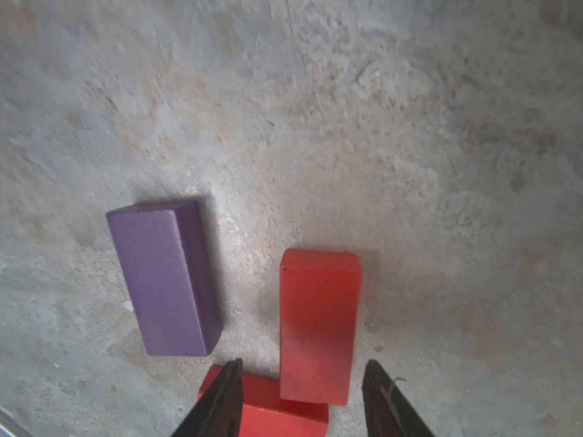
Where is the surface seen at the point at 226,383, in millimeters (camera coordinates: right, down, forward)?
(-21, 50, 79)

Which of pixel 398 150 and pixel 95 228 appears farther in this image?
pixel 95 228

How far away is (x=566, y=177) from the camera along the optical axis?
8.7 centimetres

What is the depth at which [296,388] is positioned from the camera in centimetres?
10.3

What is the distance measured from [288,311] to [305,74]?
0.083 meters

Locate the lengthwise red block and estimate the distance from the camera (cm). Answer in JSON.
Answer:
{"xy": [316, 303], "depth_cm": 9.2}

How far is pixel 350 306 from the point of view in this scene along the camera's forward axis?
0.296 ft

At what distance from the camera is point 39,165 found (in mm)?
114

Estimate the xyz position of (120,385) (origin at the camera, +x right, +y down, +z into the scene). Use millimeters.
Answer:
(-97, 88, 139)

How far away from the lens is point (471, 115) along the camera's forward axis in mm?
87

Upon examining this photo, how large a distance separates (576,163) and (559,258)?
0.035 metres

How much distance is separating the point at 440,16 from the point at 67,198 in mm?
164

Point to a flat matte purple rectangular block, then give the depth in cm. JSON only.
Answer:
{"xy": [165, 280], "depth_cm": 10.2}

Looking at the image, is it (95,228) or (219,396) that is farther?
(95,228)

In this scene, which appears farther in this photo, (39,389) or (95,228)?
(39,389)

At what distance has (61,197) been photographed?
0.116 meters

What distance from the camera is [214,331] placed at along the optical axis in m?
0.114

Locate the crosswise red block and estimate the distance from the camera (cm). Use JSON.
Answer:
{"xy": [286, 420], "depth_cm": 11.2}

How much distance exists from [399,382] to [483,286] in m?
0.059

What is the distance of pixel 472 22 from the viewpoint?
0.081 m
